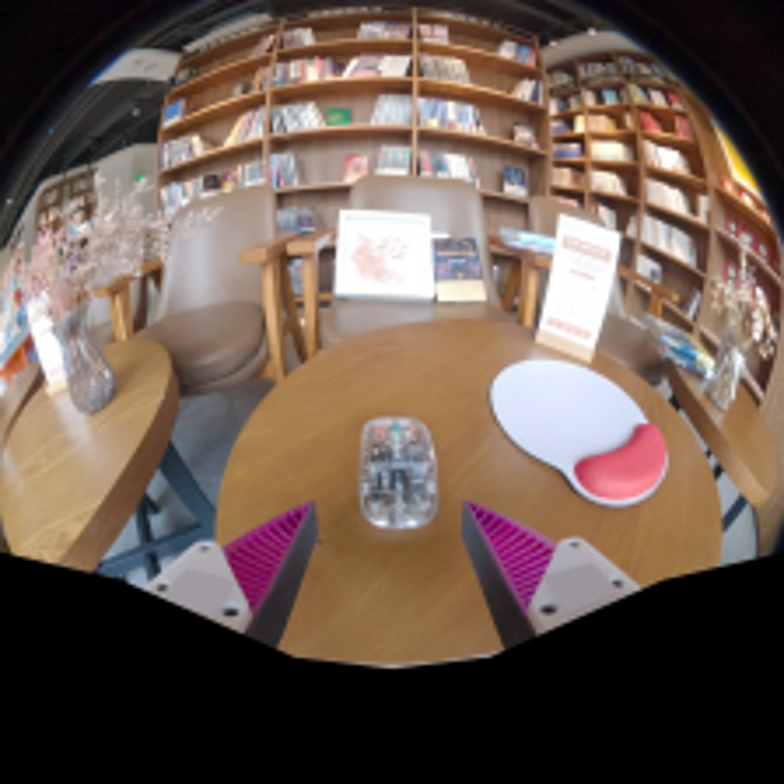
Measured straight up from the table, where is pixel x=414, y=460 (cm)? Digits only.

1.9

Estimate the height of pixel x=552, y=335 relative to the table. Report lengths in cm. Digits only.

1.9

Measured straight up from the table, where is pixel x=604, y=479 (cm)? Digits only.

1.5

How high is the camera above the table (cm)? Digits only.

21.0

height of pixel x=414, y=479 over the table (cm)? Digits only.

1.8

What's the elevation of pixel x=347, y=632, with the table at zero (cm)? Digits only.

0.0

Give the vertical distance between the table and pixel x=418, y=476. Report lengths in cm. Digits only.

1.9

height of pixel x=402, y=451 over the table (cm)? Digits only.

1.8

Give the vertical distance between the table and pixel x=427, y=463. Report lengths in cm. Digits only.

2.0

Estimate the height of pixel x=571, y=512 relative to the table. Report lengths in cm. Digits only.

0.0

